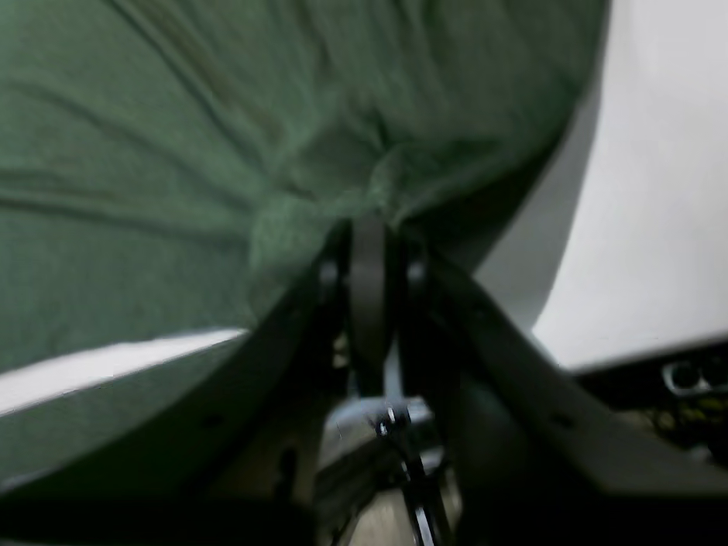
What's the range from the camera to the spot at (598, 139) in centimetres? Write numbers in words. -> Sixteen centimetres.
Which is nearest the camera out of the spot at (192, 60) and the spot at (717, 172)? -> The spot at (717, 172).
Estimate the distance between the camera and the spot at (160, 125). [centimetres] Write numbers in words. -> Twenty-seven centimetres.
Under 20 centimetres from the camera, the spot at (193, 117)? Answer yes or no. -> No.
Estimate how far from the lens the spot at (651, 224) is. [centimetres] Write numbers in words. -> Fifteen centimetres.
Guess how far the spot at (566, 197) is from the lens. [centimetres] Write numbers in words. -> Sixteen centimetres.
